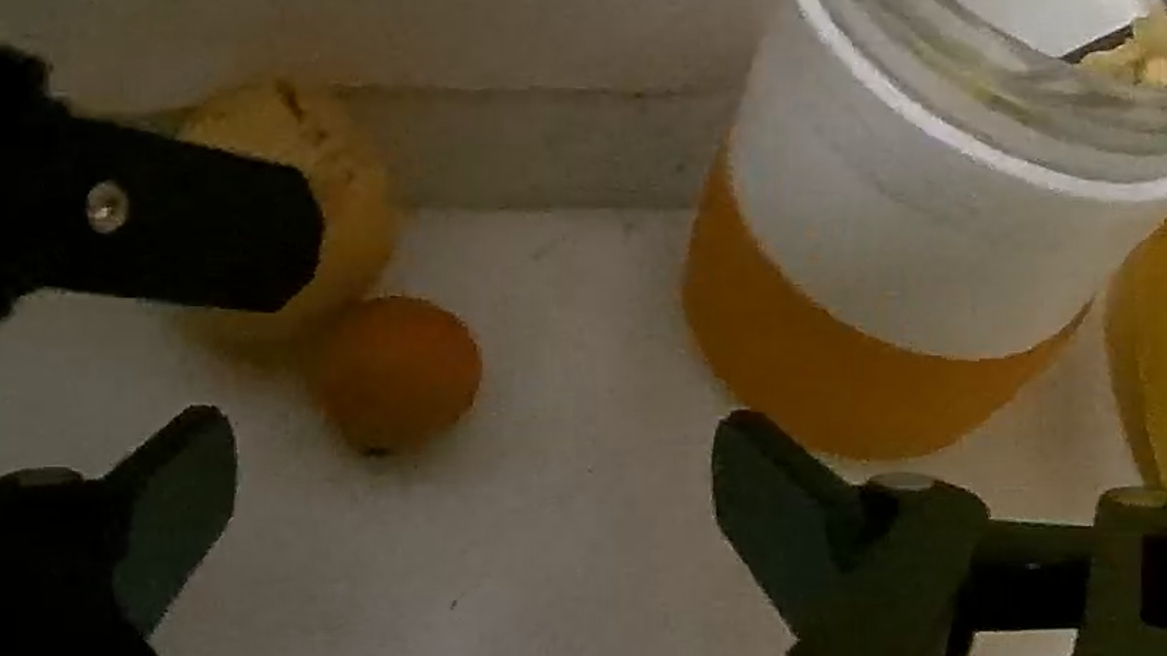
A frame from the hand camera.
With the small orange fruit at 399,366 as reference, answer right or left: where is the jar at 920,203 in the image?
Right.

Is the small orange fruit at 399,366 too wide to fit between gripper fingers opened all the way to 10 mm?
Yes.

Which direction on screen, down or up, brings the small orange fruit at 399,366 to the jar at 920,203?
Up.

